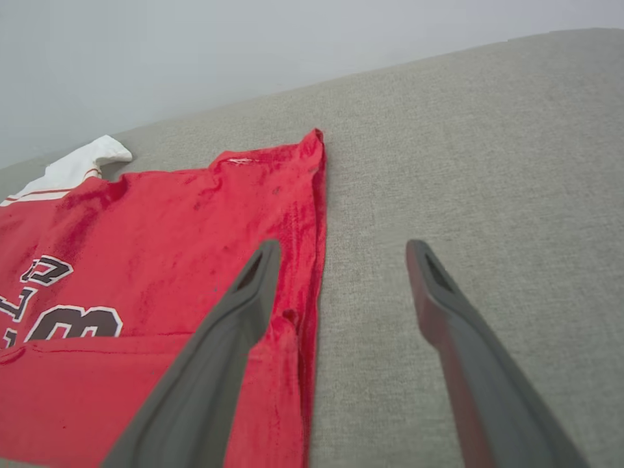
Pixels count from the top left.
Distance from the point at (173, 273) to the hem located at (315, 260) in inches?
4.2
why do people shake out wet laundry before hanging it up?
Shaking it out loosens wrinkles and helps it dry faster and more evenly.
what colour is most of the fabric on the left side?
It's mostly red.
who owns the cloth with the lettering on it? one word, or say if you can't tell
Unknown
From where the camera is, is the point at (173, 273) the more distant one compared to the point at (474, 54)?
No.
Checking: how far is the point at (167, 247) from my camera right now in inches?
10.1
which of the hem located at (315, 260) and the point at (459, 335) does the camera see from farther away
hem located at (315, 260)
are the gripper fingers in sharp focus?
No, the gripper fingers look blurry compared with the surface behind them.
